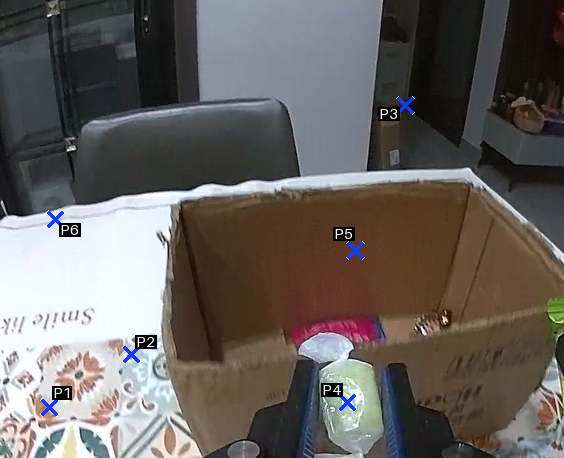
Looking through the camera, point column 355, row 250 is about 12.8 inches away.
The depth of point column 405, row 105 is 136.9 inches.
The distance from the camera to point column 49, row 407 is 12.1 inches.
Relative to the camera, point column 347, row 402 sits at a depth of 4.4 inches.
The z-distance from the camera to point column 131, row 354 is 14.3 inches.
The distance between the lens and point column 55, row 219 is 22.9 inches.
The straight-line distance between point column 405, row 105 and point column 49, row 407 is 143.7 inches.
